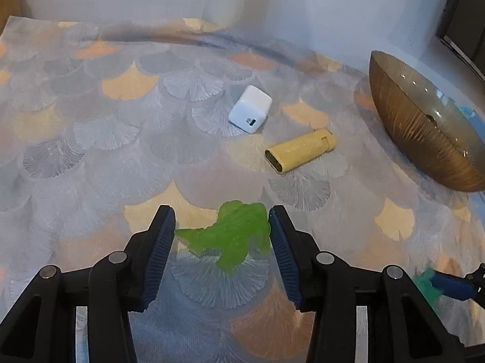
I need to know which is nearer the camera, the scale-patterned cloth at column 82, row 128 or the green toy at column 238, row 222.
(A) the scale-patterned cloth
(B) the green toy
B
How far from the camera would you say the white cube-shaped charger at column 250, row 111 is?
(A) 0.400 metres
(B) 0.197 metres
B
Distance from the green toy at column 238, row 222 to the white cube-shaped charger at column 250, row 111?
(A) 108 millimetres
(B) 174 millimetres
A
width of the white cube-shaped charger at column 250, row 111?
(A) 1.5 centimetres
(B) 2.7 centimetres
B
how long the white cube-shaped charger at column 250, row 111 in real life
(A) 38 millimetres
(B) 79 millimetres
A
